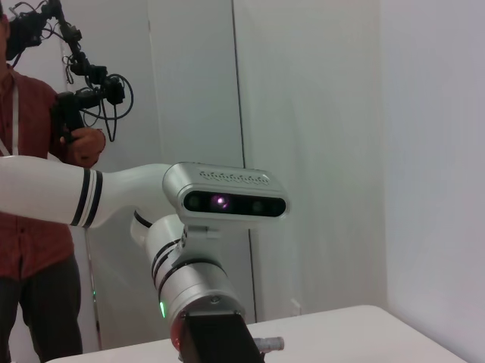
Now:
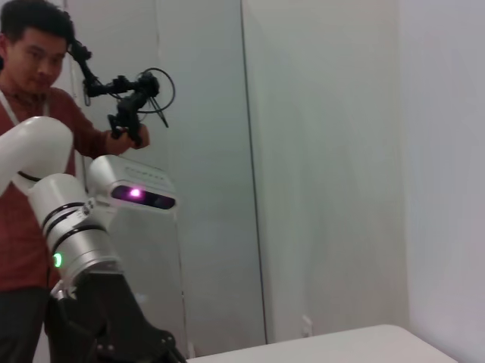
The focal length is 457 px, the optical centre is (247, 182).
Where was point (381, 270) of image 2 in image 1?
[364, 254]
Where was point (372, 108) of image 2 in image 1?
[358, 100]
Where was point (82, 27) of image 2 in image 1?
[75, 14]
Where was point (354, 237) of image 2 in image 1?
[339, 223]
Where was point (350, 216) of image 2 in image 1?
[336, 203]
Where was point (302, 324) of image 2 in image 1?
[291, 307]
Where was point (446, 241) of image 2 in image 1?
[420, 227]
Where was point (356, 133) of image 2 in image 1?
[342, 123]
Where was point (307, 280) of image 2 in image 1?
[294, 264]
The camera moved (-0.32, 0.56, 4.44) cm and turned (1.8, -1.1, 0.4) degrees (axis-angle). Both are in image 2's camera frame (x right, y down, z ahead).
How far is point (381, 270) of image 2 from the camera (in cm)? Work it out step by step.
Match in image 1: (364, 254)
Lens distortion: small
Without the rotation = (364, 254) rotated by (-1.8, 1.1, -0.4) degrees = (375, 268)
Parallax in x = 375 − 381 = -6 px, too small to triangulate
Estimated depth ≈ 108.0 cm
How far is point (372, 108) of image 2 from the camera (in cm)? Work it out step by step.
Match in image 1: (358, 100)
Lens distortion: small
Without the rotation = (358, 100) rotated by (-1.8, 1.1, -0.4) degrees = (366, 114)
Parallax in x = 366 − 372 = -6 px, too small to triangulate
Estimated depth ≈ 107.0 cm
